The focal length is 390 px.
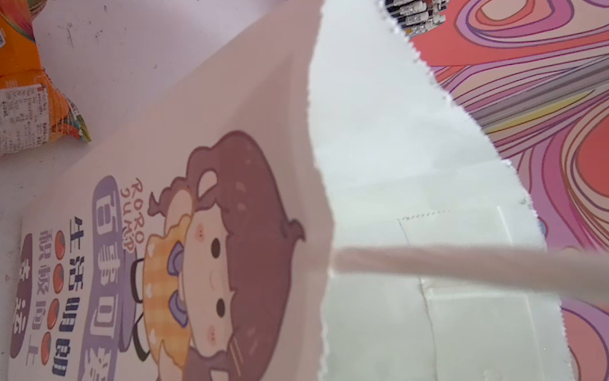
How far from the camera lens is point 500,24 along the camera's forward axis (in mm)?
746

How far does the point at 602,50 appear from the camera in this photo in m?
0.83

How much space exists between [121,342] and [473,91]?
0.90 m

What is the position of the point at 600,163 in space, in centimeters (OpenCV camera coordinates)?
(51.4, -4.0, 82.5)

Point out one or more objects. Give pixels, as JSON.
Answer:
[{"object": "paper", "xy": [414, 360]}]

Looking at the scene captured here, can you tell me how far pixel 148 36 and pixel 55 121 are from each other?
0.527 ft

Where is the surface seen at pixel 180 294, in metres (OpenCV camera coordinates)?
(-0.038, 0.029, 0.110)

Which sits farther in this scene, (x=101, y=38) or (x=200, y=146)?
(x=101, y=38)

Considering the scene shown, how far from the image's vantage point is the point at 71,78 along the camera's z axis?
0.30 meters

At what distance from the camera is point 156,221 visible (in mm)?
127

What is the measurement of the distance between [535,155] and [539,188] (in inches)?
2.56

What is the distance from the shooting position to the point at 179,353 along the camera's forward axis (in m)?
0.10

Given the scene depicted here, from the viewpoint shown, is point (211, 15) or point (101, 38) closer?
point (101, 38)

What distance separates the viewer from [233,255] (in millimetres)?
98

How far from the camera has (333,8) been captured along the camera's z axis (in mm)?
86

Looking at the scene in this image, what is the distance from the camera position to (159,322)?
0.375ft

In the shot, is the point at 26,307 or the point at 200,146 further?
the point at 26,307

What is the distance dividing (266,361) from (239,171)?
0.04m
